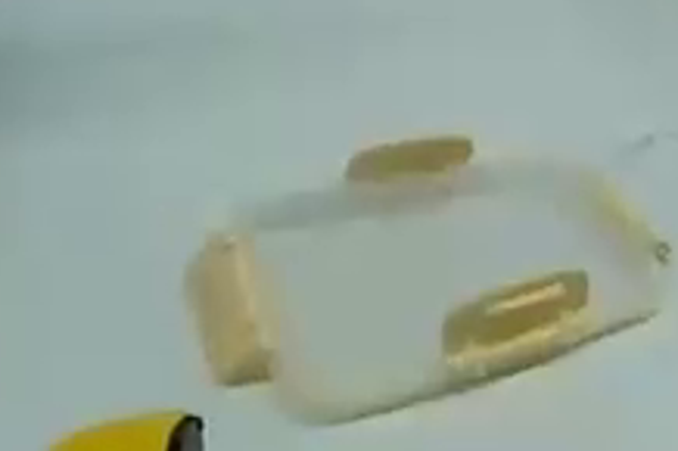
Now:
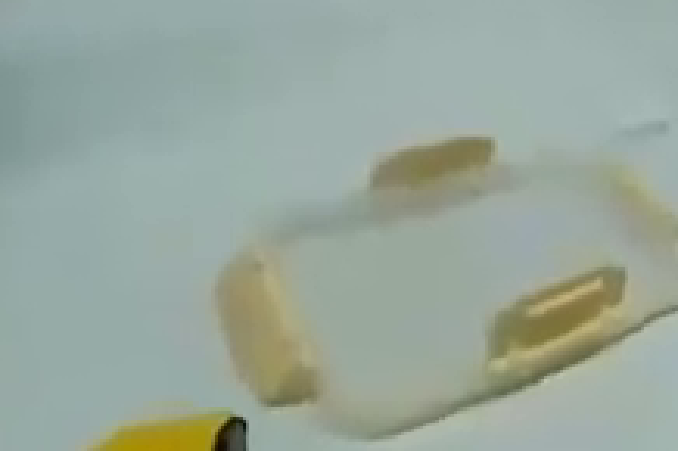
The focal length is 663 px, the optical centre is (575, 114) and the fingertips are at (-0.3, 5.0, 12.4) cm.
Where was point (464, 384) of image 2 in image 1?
[422, 377]
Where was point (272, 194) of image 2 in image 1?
[251, 182]
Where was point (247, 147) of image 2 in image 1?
[231, 135]
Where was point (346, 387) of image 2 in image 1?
[304, 371]
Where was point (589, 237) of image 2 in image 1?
[560, 244]
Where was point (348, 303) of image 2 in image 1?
[313, 291]
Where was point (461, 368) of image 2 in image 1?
[420, 361]
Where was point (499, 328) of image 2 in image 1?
[457, 324]
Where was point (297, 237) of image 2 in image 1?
[270, 225]
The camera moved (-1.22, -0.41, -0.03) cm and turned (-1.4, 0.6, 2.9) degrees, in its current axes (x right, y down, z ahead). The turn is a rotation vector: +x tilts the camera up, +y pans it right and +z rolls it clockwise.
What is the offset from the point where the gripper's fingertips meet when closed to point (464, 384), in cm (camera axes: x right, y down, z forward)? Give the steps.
Match in image 1: (422, 377)
Lens distortion: too large to triangulate
Estimated depth ≈ 21.3 cm
Right of the camera ≈ -3.8 cm
Down from the camera ≈ 9.3 cm
From the fingertips = (right, down, depth) - fingertips = (-3.8, 9.3, 21.3) - (-0.3, 5.0, 12.4) = (-3.5, 4.3, 8.9) cm
If I closed now, would that point be between the fingertips? no
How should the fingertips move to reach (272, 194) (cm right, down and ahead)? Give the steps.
Match in image 1: (251, 182)
Lens distortion: too large to triangulate
Estimated depth ≈ 27.5 cm
Right of the camera ≈ -13.7 cm
Down from the camera ≈ 3.6 cm
From the fingertips = (right, down, depth) - fingertips = (-13.7, 3.6, 27.5) - (-0.3, 5.0, 12.4) = (-13.4, -1.4, 15.1) cm
If I closed now, would that point be between the fingertips? no
